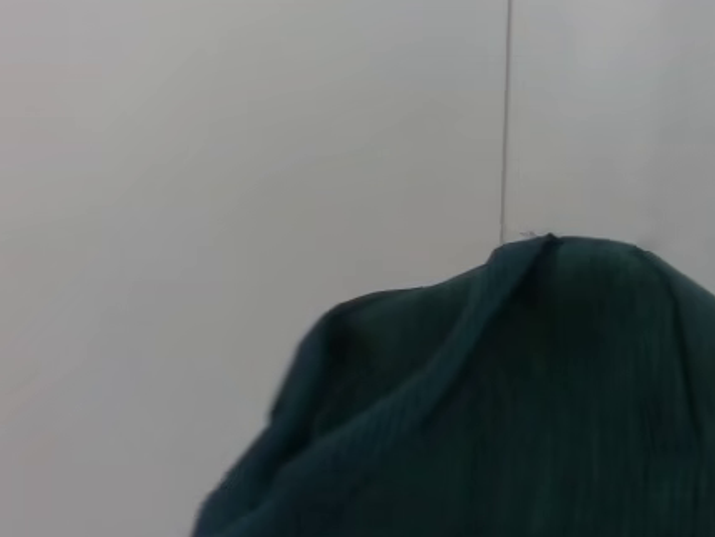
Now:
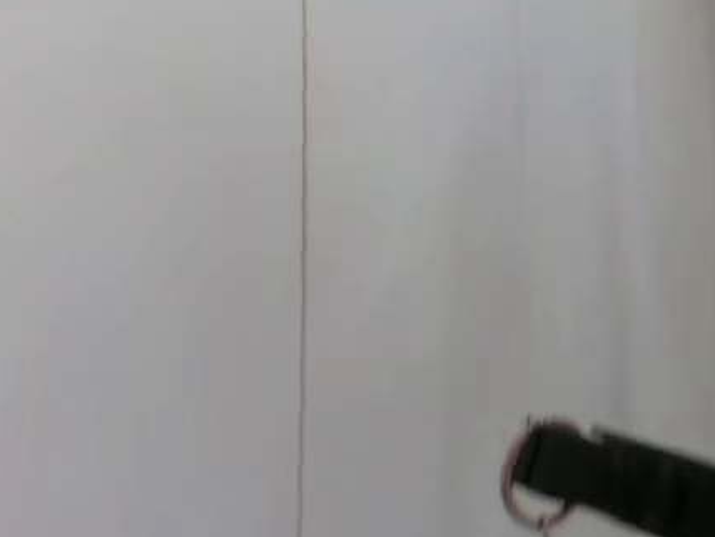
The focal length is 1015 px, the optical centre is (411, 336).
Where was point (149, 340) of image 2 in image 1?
[363, 146]
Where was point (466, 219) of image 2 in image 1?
[673, 44]
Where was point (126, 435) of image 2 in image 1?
[342, 232]
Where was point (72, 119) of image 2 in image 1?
out of view
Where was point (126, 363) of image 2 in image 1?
[343, 166]
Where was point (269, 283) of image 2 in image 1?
[474, 98]
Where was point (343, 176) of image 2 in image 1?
out of view
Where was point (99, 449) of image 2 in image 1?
[319, 242]
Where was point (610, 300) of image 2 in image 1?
out of view
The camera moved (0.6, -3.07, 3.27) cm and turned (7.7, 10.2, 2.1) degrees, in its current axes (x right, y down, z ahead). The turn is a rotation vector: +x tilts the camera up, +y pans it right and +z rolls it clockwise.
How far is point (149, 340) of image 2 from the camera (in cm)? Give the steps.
In image 1: (363, 146)
Lens distortion: small
With the camera's turn undone = (363, 146) rotated by (-7.7, -10.2, -2.1) degrees = (176, 287)
Shift in y = 287 − 340 = -53 px
Pixels from centre = 287 − 336 = -49 px
Depth = (focal length × move down − pixels from centre × move ahead) / shift = (1015 × (-3.07) − (-49) × 3.27) / (-53) = (-3116.05 − (-160.23)) / (-53) = -2955.82 / (-53) = 55.8 cm
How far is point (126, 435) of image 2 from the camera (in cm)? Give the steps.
In image 1: (342, 232)
Lens distortion: small
With the camera's turn undone = (342, 232) rotated by (-7.7, -10.2, -2.1) degrees = (155, 374)
Shift in y = 374 − 435 = -61 px
Pixels from centre = 374 − 336 = 38 px
Depth = (focal length × move down − pixels from centre × move ahead) / shift = (1015 × (-3.07) − 38 × 3.27) / (-61) = (-3116.05 − 124.26) / (-61) = -3240.31 / (-61) = 53.1 cm
